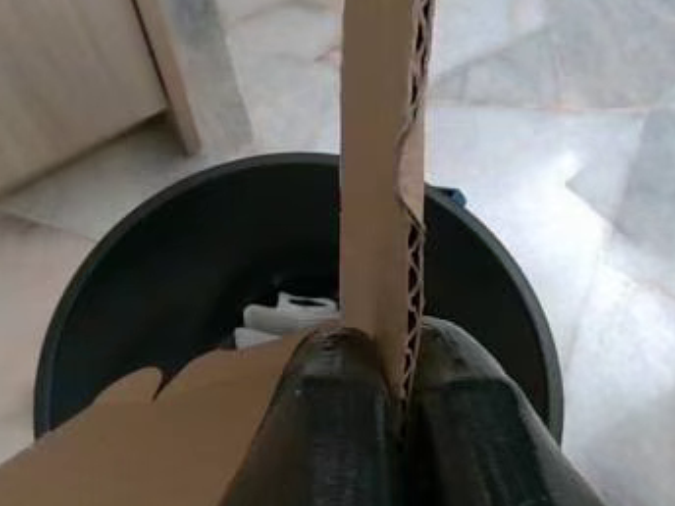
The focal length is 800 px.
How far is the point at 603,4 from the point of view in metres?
0.886

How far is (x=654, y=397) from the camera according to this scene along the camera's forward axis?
0.718m

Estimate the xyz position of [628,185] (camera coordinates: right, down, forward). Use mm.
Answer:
(289, -67, 804)

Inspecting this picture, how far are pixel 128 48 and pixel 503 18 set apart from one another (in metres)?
0.428

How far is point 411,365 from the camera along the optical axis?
0.261ft

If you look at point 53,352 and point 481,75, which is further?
point 481,75

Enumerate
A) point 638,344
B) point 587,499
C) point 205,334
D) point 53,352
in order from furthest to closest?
point 638,344
point 205,334
point 53,352
point 587,499

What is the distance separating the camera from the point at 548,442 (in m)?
0.069

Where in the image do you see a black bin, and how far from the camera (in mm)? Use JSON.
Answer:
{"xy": [138, 269], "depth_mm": 501}

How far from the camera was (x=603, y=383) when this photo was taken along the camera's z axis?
2.373 feet

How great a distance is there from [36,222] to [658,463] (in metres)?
0.625

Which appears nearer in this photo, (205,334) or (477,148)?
(205,334)

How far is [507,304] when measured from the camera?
47.3cm

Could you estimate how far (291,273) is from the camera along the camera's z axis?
23.93 inches

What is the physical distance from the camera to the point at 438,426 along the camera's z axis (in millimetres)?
69

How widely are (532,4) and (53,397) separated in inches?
26.79

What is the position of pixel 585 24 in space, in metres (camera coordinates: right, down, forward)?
(0.266, -0.245, 0.877)

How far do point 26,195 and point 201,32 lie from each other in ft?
0.846
